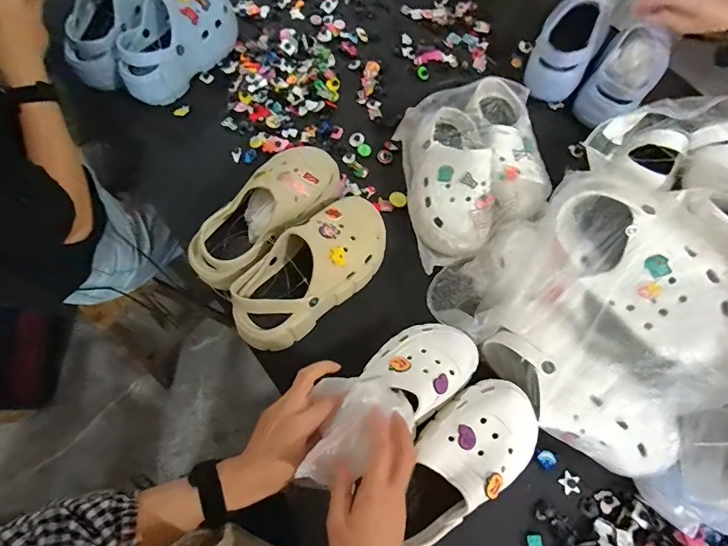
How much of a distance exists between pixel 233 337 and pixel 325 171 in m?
0.870

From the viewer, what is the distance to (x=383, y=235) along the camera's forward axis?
631mm

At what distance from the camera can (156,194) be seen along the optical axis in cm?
87.7

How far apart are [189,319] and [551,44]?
112.5 cm

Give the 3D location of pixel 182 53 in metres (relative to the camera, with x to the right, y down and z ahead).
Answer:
(-0.303, -0.364, 0.701)

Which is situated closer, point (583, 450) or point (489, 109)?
point (583, 450)

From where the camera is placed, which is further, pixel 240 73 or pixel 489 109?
pixel 240 73

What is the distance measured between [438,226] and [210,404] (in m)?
1.013

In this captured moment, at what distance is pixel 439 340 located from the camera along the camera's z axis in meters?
0.558

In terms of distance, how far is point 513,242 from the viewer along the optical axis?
2.016 feet

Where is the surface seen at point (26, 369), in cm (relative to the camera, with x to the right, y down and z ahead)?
(-87.5, 25.0, 104.1)

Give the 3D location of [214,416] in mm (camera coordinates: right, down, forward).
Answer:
(-477, 456, 1293)

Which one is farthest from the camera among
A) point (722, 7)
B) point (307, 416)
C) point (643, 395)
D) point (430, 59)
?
point (430, 59)

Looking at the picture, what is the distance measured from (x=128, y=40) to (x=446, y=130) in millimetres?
547

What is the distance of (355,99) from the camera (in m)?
0.787

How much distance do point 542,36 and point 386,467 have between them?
79.8cm

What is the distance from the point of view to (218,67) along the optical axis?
2.571 ft

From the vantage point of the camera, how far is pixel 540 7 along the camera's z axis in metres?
1.080

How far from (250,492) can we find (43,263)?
3.057 feet

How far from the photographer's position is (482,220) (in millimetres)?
620

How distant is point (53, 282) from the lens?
1.028 m

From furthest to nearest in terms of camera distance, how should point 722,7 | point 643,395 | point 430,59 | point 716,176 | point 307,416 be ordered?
1. point 430,59
2. point 722,7
3. point 716,176
4. point 643,395
5. point 307,416

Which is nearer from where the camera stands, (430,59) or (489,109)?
(489,109)
